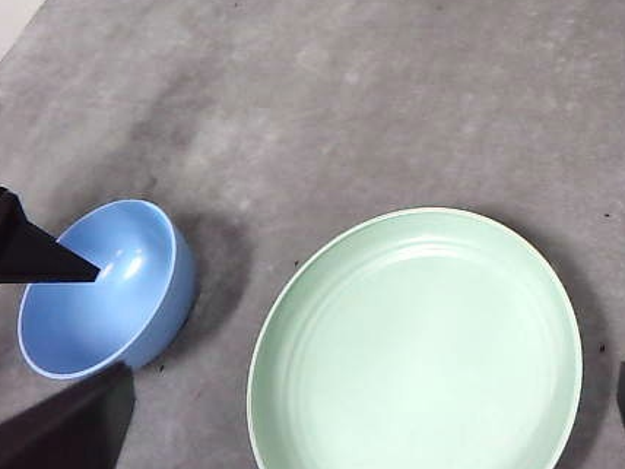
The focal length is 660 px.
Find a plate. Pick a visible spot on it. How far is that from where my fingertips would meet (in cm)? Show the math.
Where the fingertips would meet: at (380, 381), depth ≈ 12.3 cm
Plate: at (415, 379), depth ≈ 38.4 cm
Forward = object depth - fingertip depth = 38.4 - 12.3 = 26.1 cm
Right of the fingertips ≈ 2.2 cm
Down from the fingertips ≈ 6.2 cm
Distance = √(forward² + right² + down²) = √(26.1² + 2.2² + 6.2²) = 26.9 cm
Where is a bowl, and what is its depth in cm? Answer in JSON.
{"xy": [108, 288], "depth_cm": 50.7}
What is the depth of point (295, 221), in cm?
48.5
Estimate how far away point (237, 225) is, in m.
0.508
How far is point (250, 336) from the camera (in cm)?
45.1
